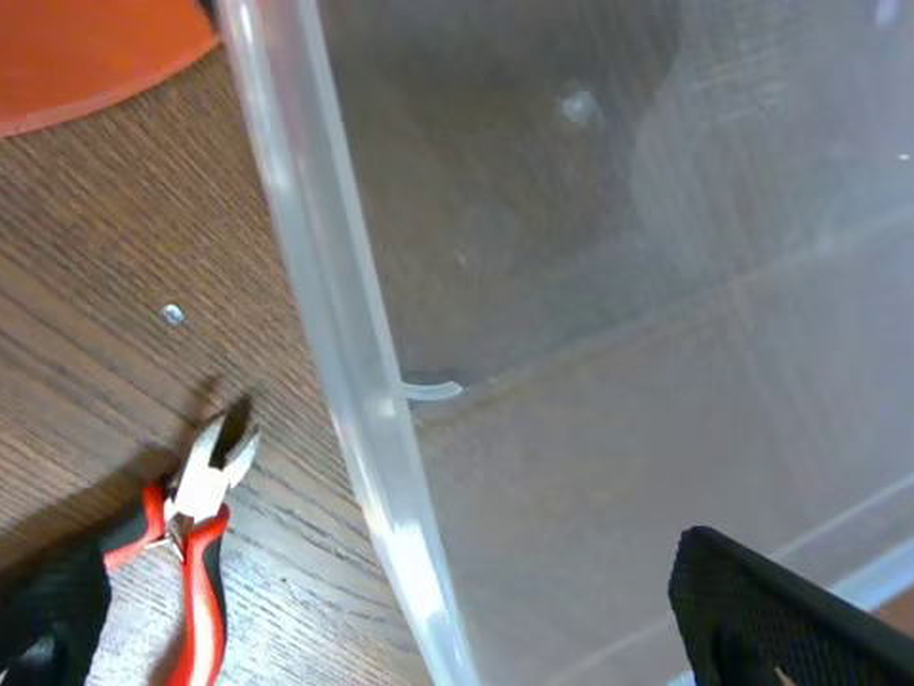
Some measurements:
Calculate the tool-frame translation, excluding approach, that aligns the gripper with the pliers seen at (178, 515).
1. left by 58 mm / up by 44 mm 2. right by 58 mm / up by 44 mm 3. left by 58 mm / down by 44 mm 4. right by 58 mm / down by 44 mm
3.
